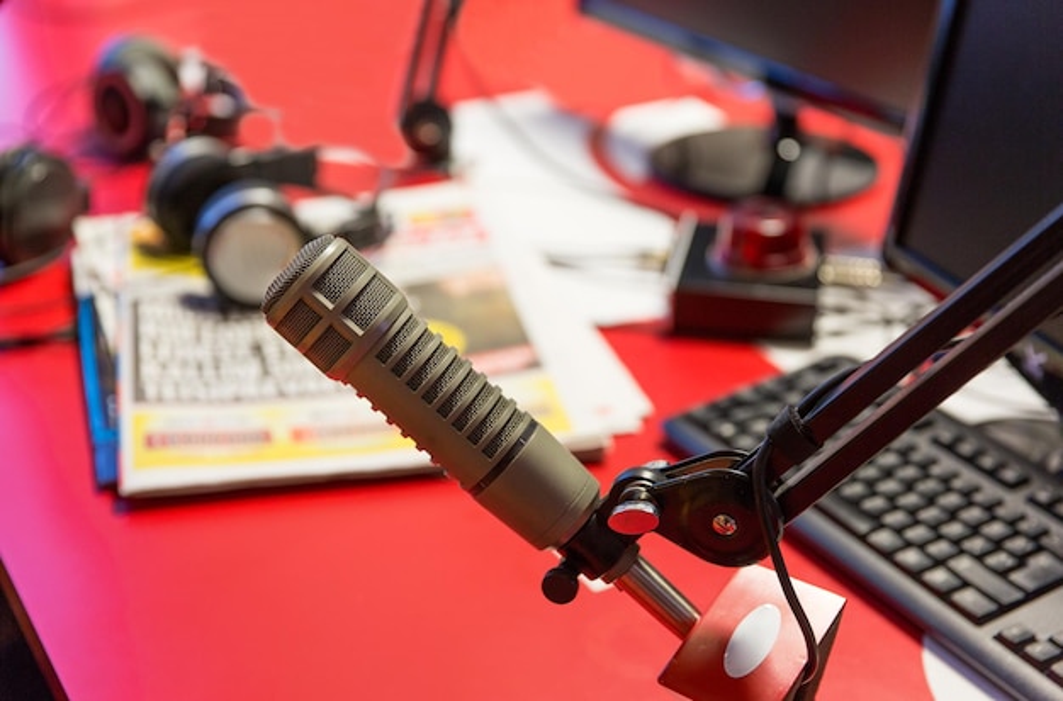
the microphone, width
Answer in a sentence. Side to side, the width of the microphone is about 0.05 m.
What is the longest measurement of the monitor stand at (764, 163)? Answer in a sentence. In real life, the monitor stand at (764, 163) is about 0.19 m long.
What width must the gripper clear to close on the headphone ear cup at (247, 240)? Answer in a sentence. Edge to edge, the headphone ear cup at (247, 240) spans 0.08 m.
Check the length of the microphone. Answer in a sentence. Taking its longest dimension, the microphone measures about 0.20 m.
So which is further, the newspaper at (299, 413) or the monitor stand at (764, 163)? Answer in a sentence. Of the newspaper at (299, 413) and the monitor stand at (764, 163), the more remote from the camera is the monitor stand.
How far from the microphone at (428, 392) is the black headphone at (241, 213)? Answer in a sentence. The estimated distance from the microphone at (428, 392) to the black headphone at (241, 213) is 0.48 m.
